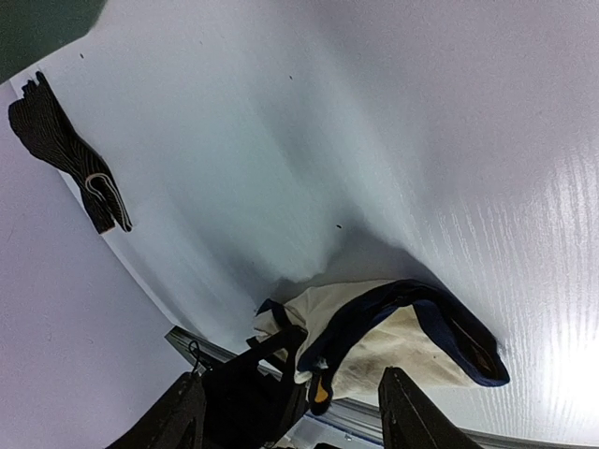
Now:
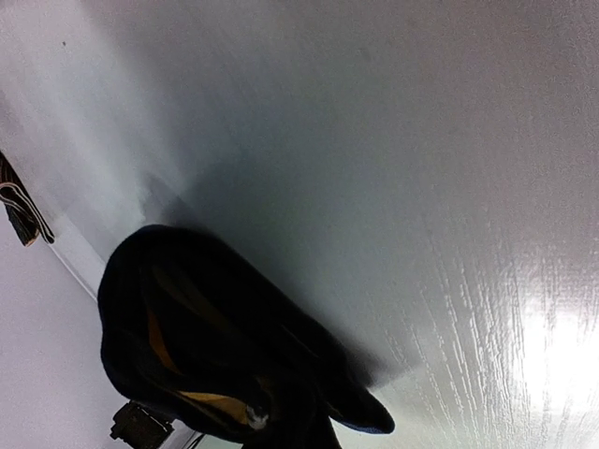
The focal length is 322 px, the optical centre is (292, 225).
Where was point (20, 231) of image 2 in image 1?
[99, 219]
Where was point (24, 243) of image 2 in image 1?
[100, 231]
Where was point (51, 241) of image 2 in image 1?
[129, 230]
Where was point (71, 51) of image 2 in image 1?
[294, 82]
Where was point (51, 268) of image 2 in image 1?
[105, 261]
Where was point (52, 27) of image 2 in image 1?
[277, 63]
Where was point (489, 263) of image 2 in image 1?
[504, 190]
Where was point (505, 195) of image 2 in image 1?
[506, 163]
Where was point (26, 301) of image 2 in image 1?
[80, 291]
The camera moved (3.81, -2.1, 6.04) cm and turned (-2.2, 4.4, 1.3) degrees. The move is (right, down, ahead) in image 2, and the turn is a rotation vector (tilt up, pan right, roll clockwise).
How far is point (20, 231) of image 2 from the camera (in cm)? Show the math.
Same point in image 1: (99, 219)
Lens distortion: too large to triangulate
Estimated depth ≈ 26.8 cm
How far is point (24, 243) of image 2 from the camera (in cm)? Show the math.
Same point in image 1: (100, 231)
Lens distortion: too large to triangulate
Estimated depth ≈ 27.2 cm
